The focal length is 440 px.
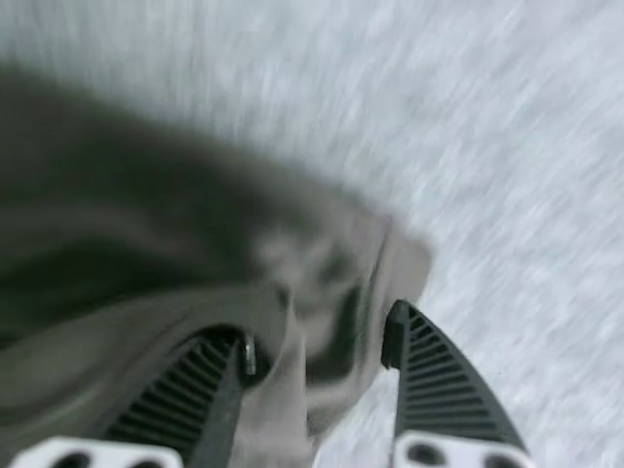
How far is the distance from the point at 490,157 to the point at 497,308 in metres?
0.068

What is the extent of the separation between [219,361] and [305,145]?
114 mm

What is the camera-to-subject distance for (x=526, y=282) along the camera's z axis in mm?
202

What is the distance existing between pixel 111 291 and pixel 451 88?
164 millimetres

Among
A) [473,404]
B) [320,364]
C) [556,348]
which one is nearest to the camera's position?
[473,404]

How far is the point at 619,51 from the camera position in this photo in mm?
204

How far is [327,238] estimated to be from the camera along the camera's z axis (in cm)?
17.3

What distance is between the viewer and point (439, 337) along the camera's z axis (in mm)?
108

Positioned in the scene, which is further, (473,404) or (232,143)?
(232,143)

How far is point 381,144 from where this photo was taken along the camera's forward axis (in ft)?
0.642

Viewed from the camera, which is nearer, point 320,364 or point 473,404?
point 473,404

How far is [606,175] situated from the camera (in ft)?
0.668

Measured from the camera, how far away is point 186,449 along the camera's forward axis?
7.9 cm

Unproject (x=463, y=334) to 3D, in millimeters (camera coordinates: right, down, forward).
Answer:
(71, 48, 200)

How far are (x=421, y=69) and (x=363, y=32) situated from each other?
0.030 metres

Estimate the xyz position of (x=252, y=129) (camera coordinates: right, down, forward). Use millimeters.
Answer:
(-23, -43, 191)

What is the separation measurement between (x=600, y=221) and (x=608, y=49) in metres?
0.080

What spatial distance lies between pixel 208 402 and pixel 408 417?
0.040 metres

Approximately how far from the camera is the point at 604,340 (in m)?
0.205

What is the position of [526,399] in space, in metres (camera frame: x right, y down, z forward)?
(0.101, 0.078, 0.203)

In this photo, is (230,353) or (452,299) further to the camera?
(452,299)

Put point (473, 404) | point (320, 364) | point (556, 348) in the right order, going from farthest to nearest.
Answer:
point (556, 348) → point (320, 364) → point (473, 404)

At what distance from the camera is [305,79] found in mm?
193
